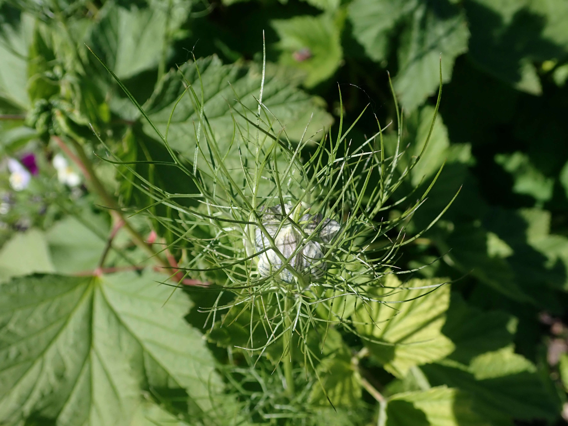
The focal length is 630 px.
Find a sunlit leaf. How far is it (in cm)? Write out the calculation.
Position in the image: (405, 324)
Opposite edges: (376, 357), (444, 281)
Span in the image = √((444 − 376)² + (357 − 281)²) = 102 px
True span ≈ 3.4 cm
Depth = focal length × true span ÷ span in the image = 630 × 3.4 ÷ 102 = 21.0 cm
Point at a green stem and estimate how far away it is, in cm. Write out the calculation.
Position in the image: (108, 198)
Opposite edges: (58, 136), (162, 267)
Span in the image = √((162 − 58)² + (267 − 136)²) = 167 px
True span ≈ 6.3 cm
Depth = focal length × true span ÷ span in the image = 630 × 6.3 ÷ 167 = 23.8 cm
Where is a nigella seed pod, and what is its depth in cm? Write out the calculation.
Position in the image: (293, 244)
Opposite edges: (254, 241), (328, 242)
Span in the image = √((328 − 254)² + (242 − 241)²) = 74 px
True span ≈ 1.9 cm
Depth = focal length × true span ÷ span in the image = 630 × 1.9 ÷ 74 = 16.2 cm
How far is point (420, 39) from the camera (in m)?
0.289
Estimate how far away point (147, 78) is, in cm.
29.5
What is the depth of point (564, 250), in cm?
31.2
